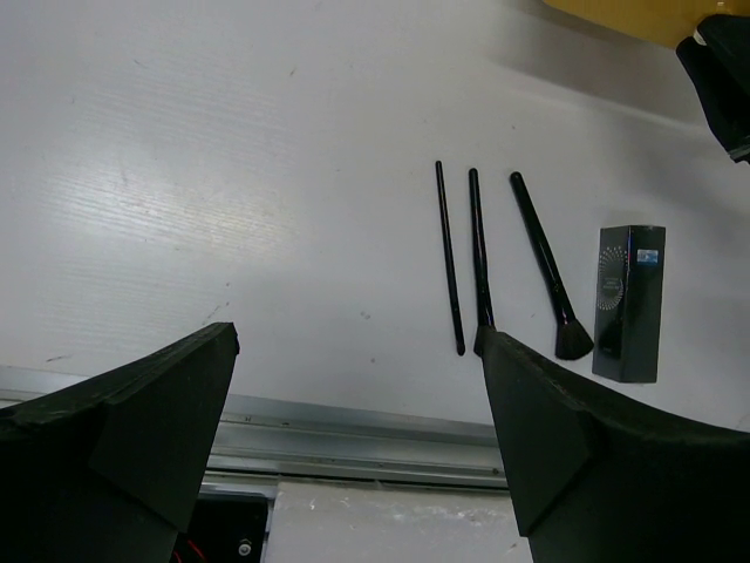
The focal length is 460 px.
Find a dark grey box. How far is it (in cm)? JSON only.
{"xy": [631, 251], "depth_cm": 41.9}
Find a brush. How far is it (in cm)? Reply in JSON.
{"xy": [574, 343], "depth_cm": 44.3}
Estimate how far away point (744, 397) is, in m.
0.508
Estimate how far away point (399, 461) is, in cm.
43.0
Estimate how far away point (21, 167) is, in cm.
33.6
